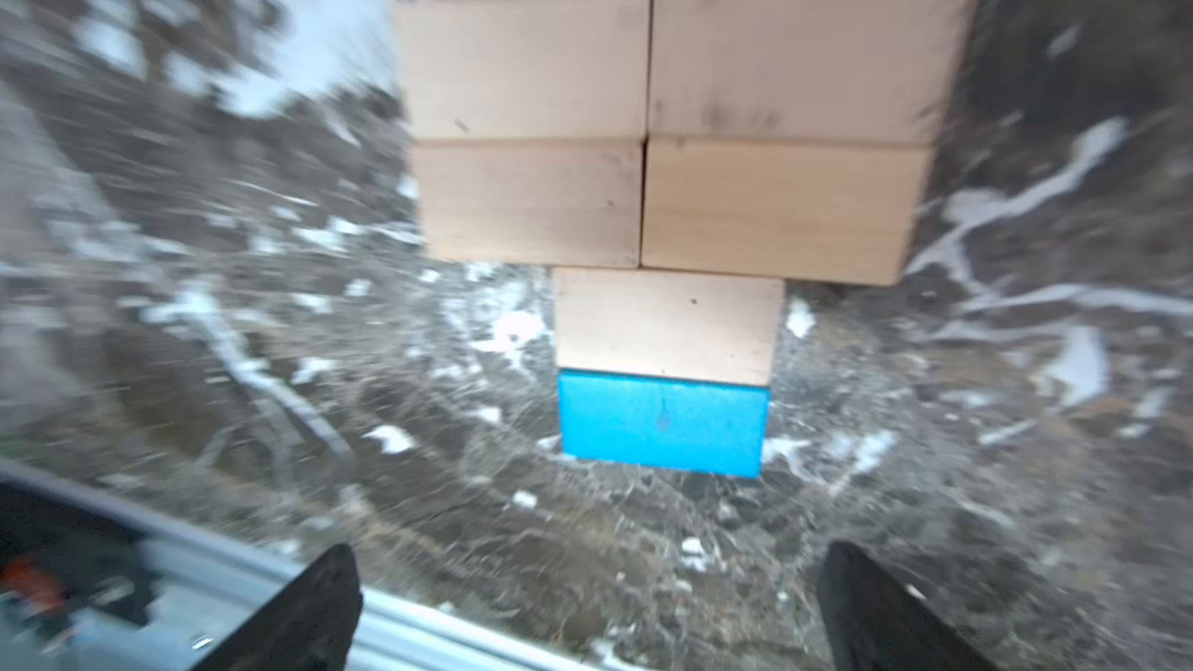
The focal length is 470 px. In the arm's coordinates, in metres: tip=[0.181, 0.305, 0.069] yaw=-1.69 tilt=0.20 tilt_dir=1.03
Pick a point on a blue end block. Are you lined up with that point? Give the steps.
Blue end block: pixel (661, 423)
Going straight down, the gripper lands at: (623, 423)
Offset right in the image ~ 0.011 m
Offset up in the image ~ 0.001 m
Image right, in the arm's axes = (cos(yaw), sin(yaw)) = (cos(-1.69), sin(-1.69)) = (-0.119, -0.993)
Image up, in the arm's axes = (-sin(yaw), cos(yaw)) = (0.993, -0.119)
Move = offset right * image right + offset up * image up = 0.011 * (-0.119, -0.993) + 0.001 * (0.993, -0.119) = (0.000, -0.011) m
New position = tip + move = (0.181, 0.305) + (0.000, -0.011) = (0.181, 0.294) m
Distance to move = sqrt(0.000**2 + (-0.011)**2) = 0.011 m
Lined up (within 0.02 m)? 0.011 < 0.02, so yes
